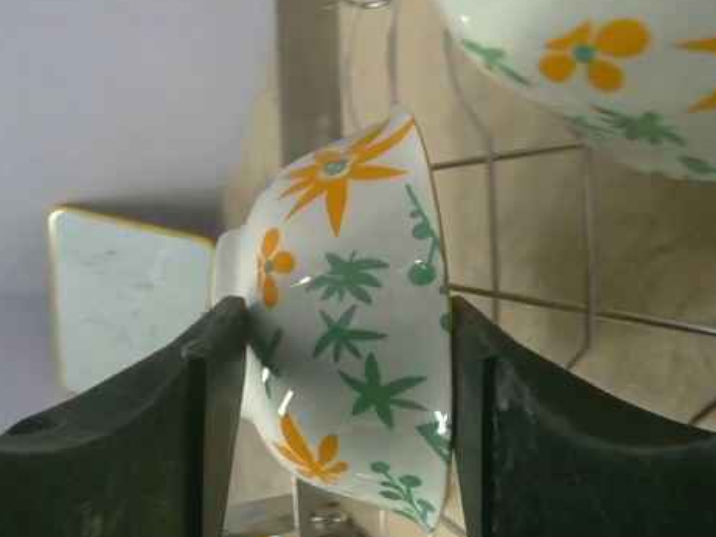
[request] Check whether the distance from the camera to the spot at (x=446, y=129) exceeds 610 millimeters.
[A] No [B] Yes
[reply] A
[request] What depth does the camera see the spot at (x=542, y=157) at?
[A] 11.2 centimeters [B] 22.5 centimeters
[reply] B
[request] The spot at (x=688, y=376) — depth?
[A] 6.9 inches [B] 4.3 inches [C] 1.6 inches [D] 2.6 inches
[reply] A
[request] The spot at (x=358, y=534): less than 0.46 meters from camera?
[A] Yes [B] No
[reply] A
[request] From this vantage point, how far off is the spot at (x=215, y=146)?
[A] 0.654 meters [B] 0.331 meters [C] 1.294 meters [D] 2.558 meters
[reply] A
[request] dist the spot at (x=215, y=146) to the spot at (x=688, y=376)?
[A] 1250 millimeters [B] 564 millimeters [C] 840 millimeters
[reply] B
